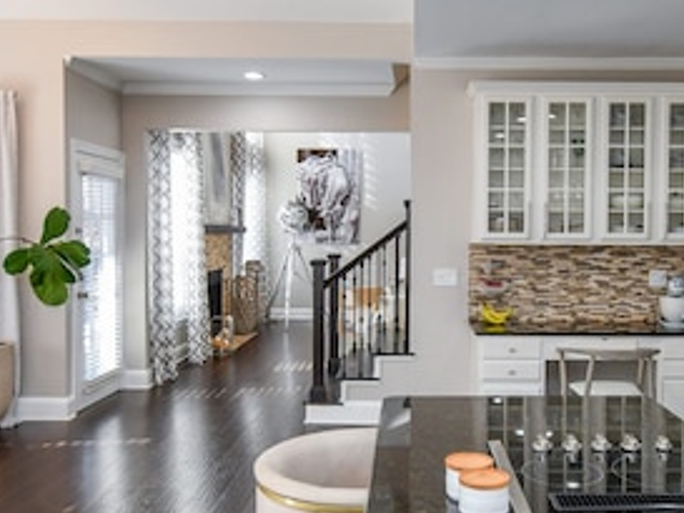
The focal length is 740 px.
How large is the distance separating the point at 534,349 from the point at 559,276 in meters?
0.73

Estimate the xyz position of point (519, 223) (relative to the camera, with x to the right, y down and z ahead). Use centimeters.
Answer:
(123, -22, 493)

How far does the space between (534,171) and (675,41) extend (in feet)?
3.99

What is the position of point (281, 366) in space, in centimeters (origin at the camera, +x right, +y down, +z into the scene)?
(-57, 113, 786)

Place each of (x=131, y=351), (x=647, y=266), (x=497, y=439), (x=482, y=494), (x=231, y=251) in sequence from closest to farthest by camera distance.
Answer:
(x=482, y=494), (x=497, y=439), (x=647, y=266), (x=131, y=351), (x=231, y=251)

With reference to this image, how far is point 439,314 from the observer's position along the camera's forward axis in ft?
17.2

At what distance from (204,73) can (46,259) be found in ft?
6.45

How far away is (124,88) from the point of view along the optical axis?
6811 mm

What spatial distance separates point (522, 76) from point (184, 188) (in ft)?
13.2

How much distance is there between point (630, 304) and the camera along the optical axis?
5116 mm

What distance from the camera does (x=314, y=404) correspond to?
217 inches

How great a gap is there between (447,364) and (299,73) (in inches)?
106

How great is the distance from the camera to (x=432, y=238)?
5211 mm

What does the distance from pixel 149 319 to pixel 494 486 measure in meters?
5.90

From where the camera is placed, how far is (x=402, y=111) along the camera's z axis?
6710mm

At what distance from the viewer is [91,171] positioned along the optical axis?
20.4 feet

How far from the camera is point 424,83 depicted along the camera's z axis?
17.0ft

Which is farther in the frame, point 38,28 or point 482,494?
point 38,28

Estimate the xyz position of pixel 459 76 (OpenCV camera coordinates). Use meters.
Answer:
(0.85, -1.28, 5.14)

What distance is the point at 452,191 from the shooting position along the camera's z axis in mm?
5172

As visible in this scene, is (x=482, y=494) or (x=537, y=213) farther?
(x=537, y=213)

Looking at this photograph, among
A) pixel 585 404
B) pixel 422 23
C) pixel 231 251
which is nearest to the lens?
pixel 585 404

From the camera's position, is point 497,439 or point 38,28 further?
point 38,28
